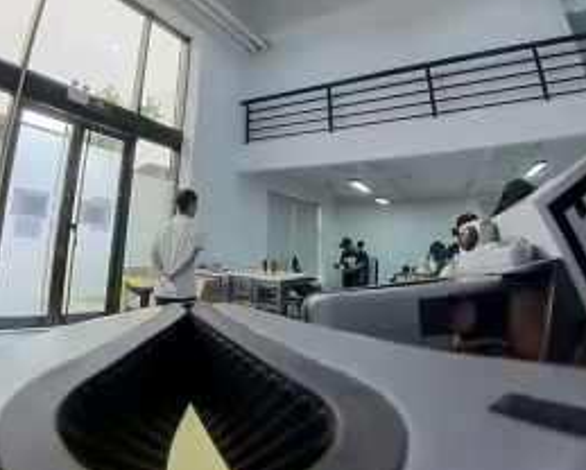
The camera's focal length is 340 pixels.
Is pixel [270, 184] less than 10 metres from the camera? Return a boolean. true
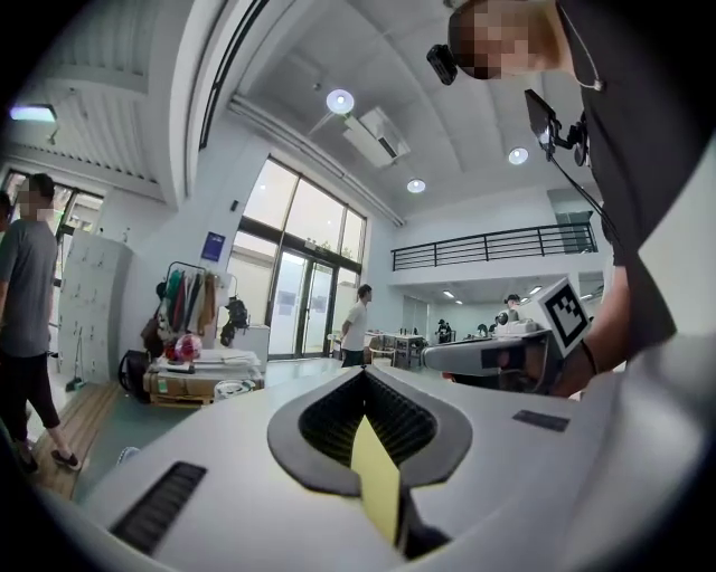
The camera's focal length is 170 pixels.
Is pixel [480, 317] less than 3 metres from the camera? Return a boolean. false
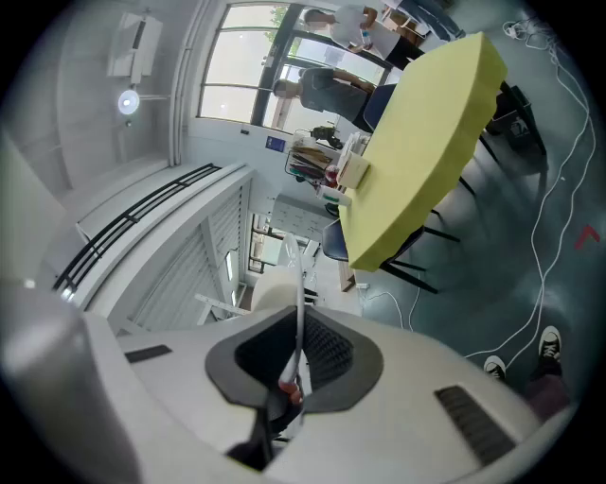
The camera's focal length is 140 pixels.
Is pixel [263, 147] less than 2 metres from the camera? Return a boolean. false
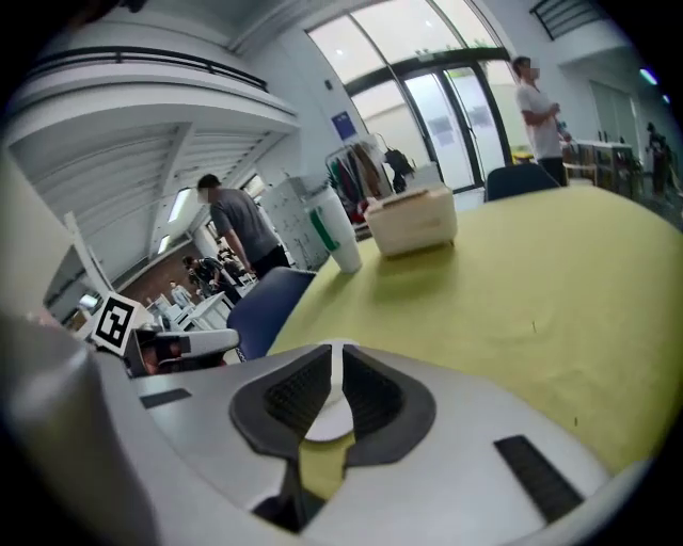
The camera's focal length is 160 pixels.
Is pixel [331, 170] less than 3 metres from the camera? Return a boolean. true
